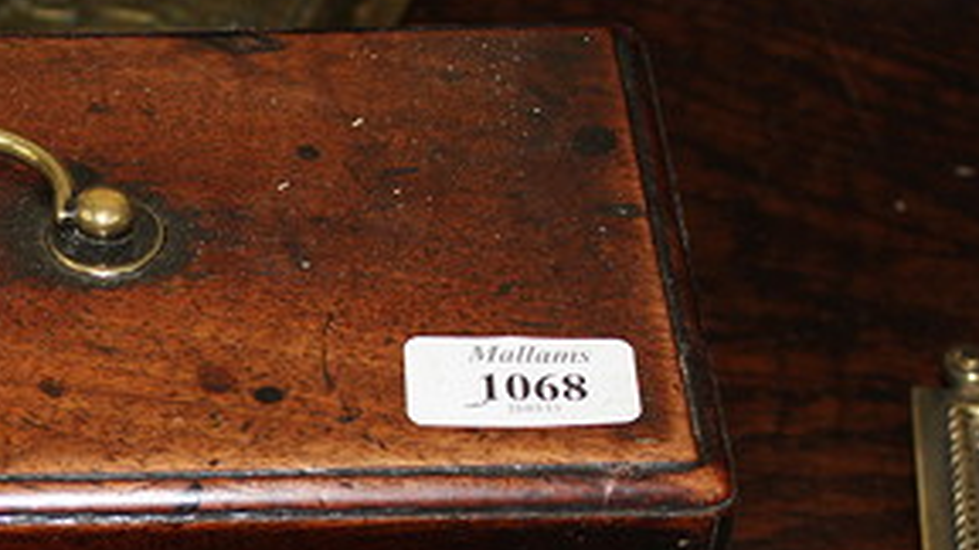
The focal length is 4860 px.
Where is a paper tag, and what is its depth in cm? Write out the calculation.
Pixel: (521, 381)
Opposite edges: (406, 381), (637, 381)
Apparent span = 637 - 406 = 231 px
True span: about 3.8 cm
Depth = focal length * true span / apparent span = 4860 * 3.8 / 231 = 79.9 cm
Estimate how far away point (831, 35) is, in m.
1.004
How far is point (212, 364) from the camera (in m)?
0.801
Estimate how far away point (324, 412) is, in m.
0.792
